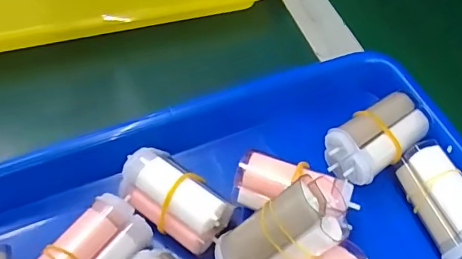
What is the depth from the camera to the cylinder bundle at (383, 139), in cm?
28.7
